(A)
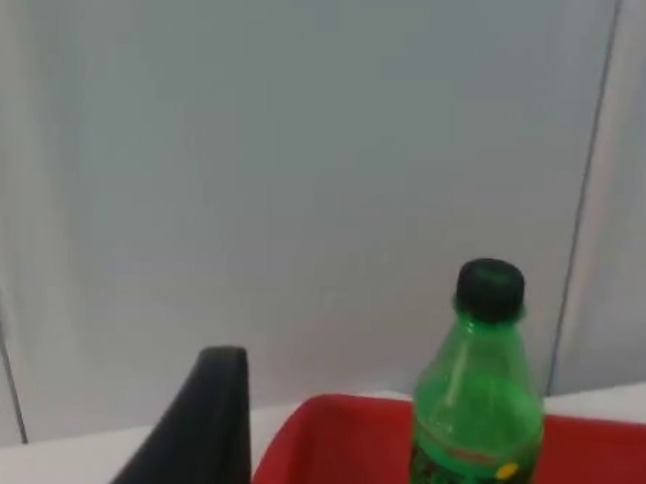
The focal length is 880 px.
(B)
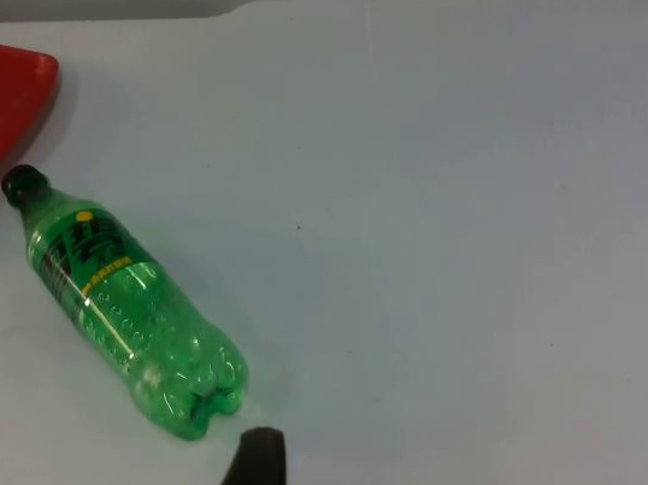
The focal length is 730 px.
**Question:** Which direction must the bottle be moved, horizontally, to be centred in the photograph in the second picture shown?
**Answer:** right

